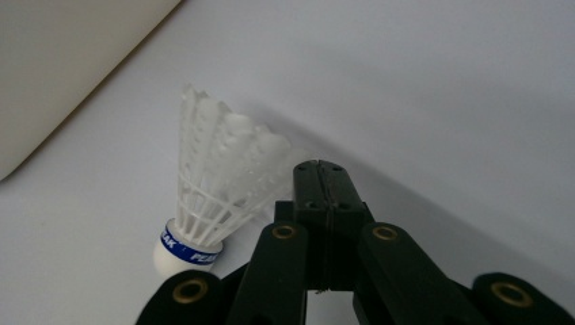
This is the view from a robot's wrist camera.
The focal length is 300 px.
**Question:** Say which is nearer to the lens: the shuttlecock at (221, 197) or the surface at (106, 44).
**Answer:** shuttlecock at (221, 197)

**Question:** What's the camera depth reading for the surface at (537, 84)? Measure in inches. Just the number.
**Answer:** 4.7

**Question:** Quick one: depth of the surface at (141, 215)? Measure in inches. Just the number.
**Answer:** 6.5

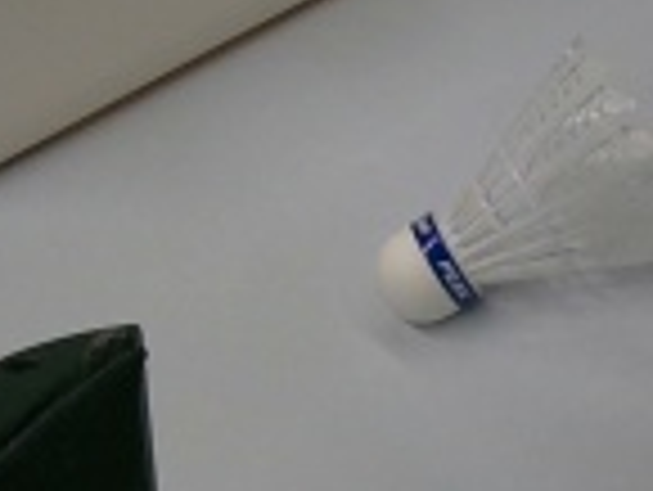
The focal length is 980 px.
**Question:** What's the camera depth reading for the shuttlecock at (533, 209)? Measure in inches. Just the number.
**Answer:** 9.1

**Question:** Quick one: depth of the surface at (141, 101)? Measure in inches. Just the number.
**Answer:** 15.7

